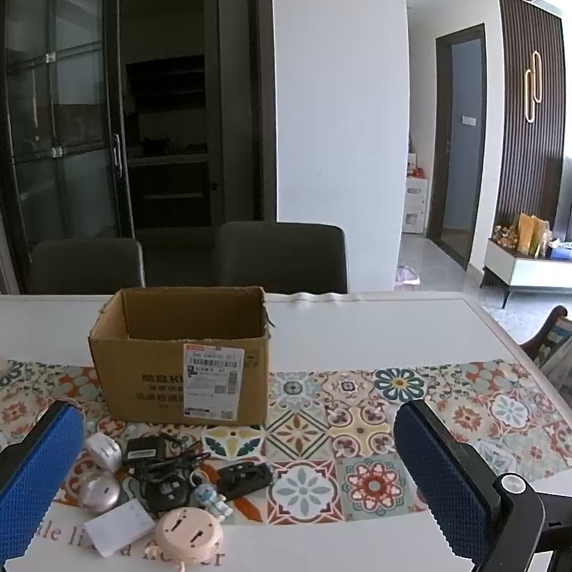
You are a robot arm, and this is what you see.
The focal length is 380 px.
1. Measure the width of the cardboard box at (x=224, y=320) from the image. Answer in cm. Return JSON.
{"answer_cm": 23}
